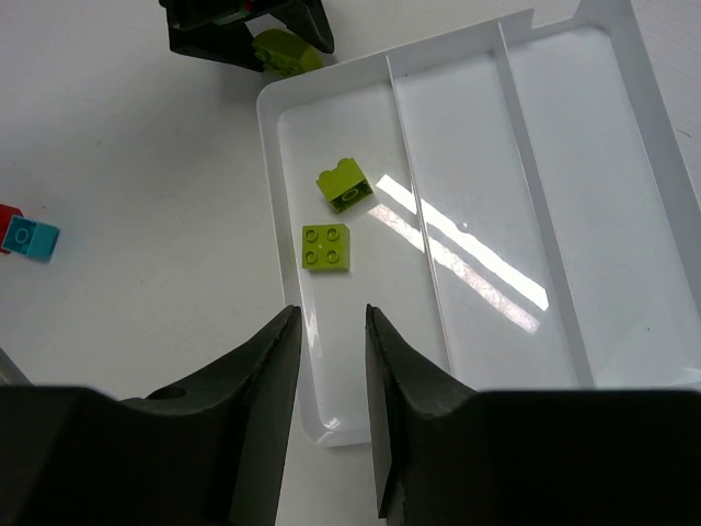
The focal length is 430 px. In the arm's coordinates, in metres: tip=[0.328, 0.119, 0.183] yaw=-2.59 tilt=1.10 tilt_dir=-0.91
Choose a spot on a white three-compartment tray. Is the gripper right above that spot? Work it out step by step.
White three-compartment tray: pixel (527, 232)
Where the gripper would land: (390, 337)
Offset right in the picture ≈ 0.098 m
Offset up in the picture ≈ 0.071 m
Picture right, in the arm's axes = (cos(yaw), sin(yaw)) = (cos(-2.59), sin(-2.59)) = (-0.852, -0.524)
Picture up, in the arm's axes = (-sin(yaw), cos(yaw)) = (0.524, -0.852)
Move = offset right * picture right + offset up * picture up = 0.098 * (-0.852, -0.524) + 0.071 * (0.524, -0.852) = (-0.046, -0.112) m
Goal = tip + move = (0.328, 0.119) + (-0.046, -0.112) = (0.282, 0.007) m
Distance to move = sqrt((-0.046)^2 + (-0.112)^2) = 0.121 m
Lined up (within 0.02 m)? 0.121 >= 0.02, so no
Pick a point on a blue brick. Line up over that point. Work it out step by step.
Blue brick: pixel (30, 238)
Where the gripper would land: (390, 337)
Offset right in the picture ≈ -0.320 m
Offset up in the picture ≈ 0.087 m
Picture right, in the arm's axes = (cos(yaw), sin(yaw)) = (cos(-2.59), sin(-2.59)) = (-0.852, -0.524)
Picture up, in the arm's axes = (-sin(yaw), cos(yaw)) = (0.524, -0.852)
Move = offset right * picture right + offset up * picture up = -0.320 * (-0.852, -0.524) + 0.087 * (0.524, -0.852) = (0.318, 0.094) m
Goal = tip + move = (0.328, 0.119) + (0.318, 0.094) = (0.646, 0.213) m
Distance to move = sqrt(0.318^2 + 0.094^2) = 0.332 m
Lined up before moving (within 0.02 m)? 0.332 >= 0.02, so no
